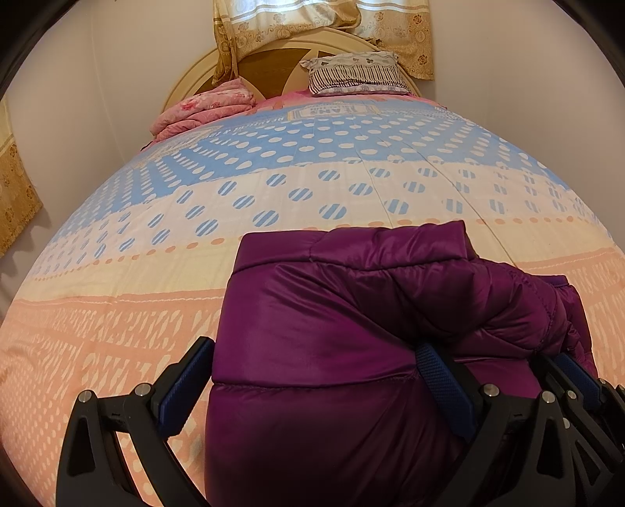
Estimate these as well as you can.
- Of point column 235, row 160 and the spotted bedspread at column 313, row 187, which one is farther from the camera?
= point column 235, row 160
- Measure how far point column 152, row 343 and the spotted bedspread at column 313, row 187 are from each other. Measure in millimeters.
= 243
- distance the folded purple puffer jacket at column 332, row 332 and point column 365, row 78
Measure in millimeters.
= 1417
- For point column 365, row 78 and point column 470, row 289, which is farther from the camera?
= point column 365, row 78
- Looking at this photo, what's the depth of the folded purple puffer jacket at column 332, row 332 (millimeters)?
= 81
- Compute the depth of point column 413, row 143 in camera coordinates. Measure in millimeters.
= 383
